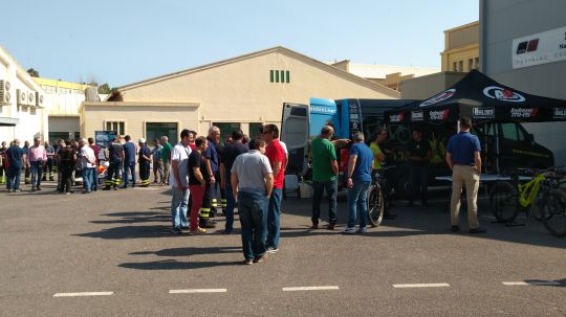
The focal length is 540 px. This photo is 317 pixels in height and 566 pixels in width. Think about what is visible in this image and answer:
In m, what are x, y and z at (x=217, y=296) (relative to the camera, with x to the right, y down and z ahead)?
(-0.68, 1.44, 5.65)

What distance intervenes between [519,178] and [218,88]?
96.8 feet

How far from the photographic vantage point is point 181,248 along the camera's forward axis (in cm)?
814

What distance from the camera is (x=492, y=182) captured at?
448 inches

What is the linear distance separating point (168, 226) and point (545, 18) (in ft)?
43.4

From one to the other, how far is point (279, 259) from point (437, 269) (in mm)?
2044

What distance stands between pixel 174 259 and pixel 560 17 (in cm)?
1412

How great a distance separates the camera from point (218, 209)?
1282cm

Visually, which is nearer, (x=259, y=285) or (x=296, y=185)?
(x=259, y=285)

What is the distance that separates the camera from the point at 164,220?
36.4 ft

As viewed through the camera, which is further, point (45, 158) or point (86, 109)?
point (86, 109)

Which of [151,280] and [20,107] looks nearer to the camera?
[151,280]

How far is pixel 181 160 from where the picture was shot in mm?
9476

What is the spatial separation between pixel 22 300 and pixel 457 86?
10682 millimetres

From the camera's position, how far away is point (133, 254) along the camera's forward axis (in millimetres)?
7756

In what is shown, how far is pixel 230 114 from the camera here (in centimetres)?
3812

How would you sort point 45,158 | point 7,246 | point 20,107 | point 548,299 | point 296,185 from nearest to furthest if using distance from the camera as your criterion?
point 548,299 < point 7,246 < point 296,185 < point 45,158 < point 20,107

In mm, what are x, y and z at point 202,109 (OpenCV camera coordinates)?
(-5563, -3418, 37476)

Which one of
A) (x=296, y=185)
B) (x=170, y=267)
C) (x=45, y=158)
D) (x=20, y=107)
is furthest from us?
(x=20, y=107)

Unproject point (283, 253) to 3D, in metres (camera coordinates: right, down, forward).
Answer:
(0.01, 1.35, 7.70)

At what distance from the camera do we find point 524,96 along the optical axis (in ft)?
41.3

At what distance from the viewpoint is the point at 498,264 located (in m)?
7.02

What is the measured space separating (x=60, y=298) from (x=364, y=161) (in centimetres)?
533
